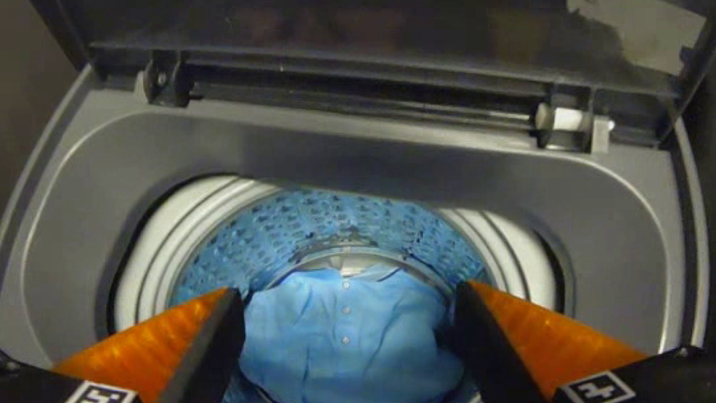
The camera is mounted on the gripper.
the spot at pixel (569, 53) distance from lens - 0.174 m
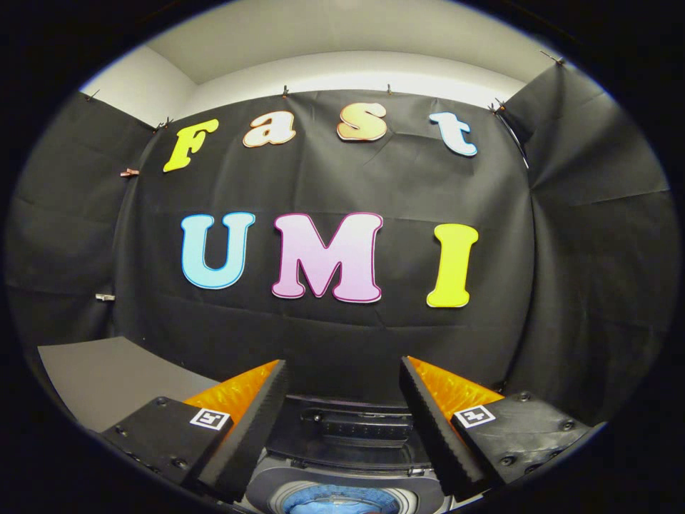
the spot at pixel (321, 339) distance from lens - 0.722 m
